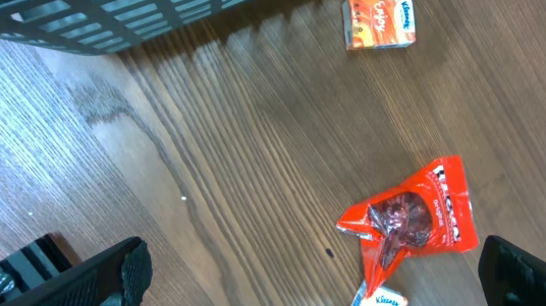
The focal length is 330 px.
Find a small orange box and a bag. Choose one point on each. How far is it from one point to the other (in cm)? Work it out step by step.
Small orange box: at (379, 15), depth: about 34.6 cm
Bag: at (413, 222), depth: about 34.0 cm
Gap across the image: about 21.8 cm
Depth gap = 34.6 - 34.0 = 0.6 cm
Distance = sqrt(gap across the image^2 + depth gap^2) = sqrt(21.8^2 + 0.6^2) = 21.8 cm
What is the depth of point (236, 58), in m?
0.342
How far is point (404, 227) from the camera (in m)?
0.338
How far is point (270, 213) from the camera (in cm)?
35.2
